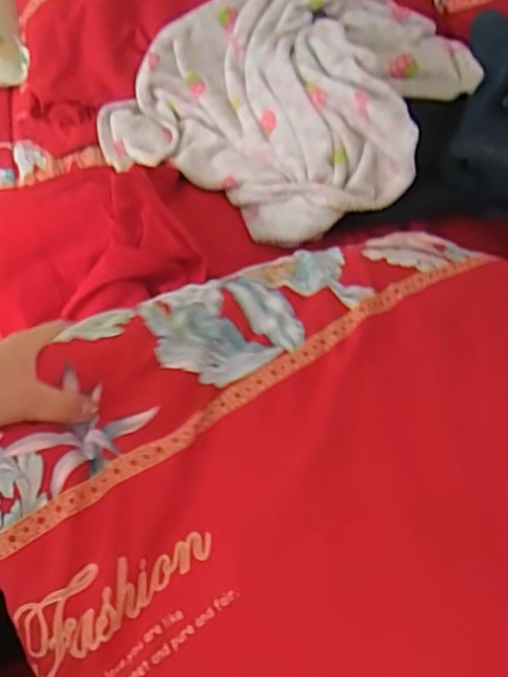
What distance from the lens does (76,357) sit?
1.522ft

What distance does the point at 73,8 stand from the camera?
2.680ft

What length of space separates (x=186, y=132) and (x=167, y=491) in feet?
1.91

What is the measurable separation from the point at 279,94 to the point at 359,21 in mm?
137

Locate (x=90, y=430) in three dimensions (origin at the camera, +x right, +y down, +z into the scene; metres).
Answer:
(-0.128, 0.072, 0.457)

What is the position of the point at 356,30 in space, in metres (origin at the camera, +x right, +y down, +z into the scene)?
(0.126, -0.387, 0.823)

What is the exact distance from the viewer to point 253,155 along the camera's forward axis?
2.761ft

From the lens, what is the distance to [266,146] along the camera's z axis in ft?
2.71

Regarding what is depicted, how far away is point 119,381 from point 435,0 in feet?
2.50

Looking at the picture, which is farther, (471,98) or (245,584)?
(471,98)

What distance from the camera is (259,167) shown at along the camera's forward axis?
82.7 cm

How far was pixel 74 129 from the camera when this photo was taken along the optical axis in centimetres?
88.7

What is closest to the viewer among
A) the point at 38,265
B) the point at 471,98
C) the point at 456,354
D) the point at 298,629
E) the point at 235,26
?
the point at 298,629

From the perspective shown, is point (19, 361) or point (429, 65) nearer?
point (19, 361)

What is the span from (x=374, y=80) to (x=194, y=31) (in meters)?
0.29

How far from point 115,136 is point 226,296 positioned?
1.478 feet

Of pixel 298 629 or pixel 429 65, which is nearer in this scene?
pixel 298 629

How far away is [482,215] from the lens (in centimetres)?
81.2

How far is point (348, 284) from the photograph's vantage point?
1.898 ft

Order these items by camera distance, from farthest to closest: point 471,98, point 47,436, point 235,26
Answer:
point 235,26, point 471,98, point 47,436

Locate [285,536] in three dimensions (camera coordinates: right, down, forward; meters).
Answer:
(0.021, 0.138, 0.410)

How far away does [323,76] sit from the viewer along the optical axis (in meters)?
0.76

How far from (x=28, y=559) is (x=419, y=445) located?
290 millimetres
